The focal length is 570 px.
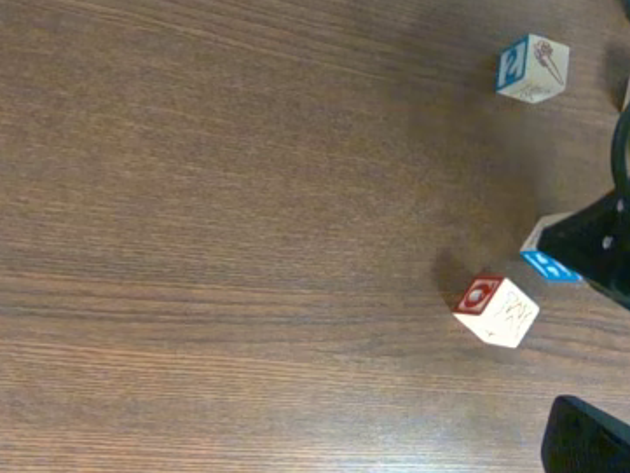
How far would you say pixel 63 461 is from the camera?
0.280 m

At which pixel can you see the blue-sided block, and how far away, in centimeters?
(547,262), 37.0 centimeters

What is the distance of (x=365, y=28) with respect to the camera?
14.01 inches

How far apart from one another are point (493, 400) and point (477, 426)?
0.064ft

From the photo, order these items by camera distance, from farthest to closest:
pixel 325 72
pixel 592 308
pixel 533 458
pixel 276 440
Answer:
pixel 592 308, pixel 533 458, pixel 325 72, pixel 276 440

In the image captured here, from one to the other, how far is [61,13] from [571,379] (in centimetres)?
38.6

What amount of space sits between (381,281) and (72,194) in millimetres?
184

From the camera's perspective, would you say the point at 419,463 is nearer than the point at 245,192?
No

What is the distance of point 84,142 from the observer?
0.294 m

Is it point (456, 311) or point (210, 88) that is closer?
point (210, 88)

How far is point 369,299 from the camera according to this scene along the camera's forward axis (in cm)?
34.3

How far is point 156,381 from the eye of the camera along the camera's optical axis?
298 millimetres

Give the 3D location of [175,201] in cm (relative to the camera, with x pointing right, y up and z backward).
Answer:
(-7.8, 1.9, -30.9)

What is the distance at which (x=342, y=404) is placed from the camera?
1.094 feet

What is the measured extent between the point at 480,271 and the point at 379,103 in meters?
0.124

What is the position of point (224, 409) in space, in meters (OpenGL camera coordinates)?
(-0.051, -0.095, -0.310)

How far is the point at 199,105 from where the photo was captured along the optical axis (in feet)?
1.040

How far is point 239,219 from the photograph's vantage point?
1.050ft
